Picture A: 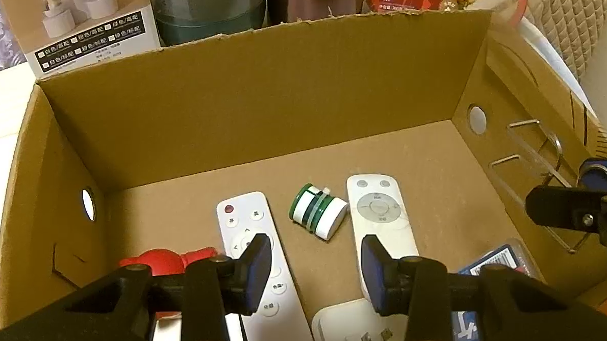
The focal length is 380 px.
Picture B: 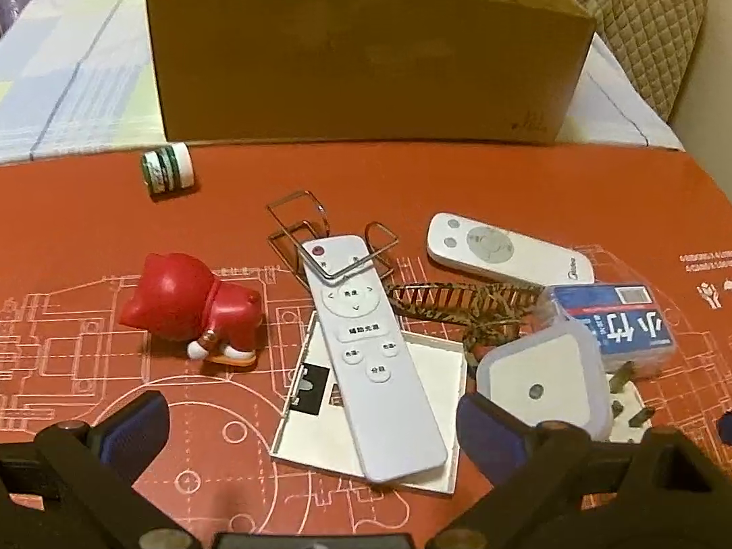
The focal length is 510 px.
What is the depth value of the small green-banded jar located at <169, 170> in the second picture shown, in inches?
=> 13
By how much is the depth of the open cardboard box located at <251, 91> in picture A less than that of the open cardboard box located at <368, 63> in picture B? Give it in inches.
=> 3
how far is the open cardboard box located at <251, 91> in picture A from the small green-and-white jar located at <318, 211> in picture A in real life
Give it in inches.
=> 4
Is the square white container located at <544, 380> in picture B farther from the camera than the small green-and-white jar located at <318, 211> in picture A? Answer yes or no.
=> no
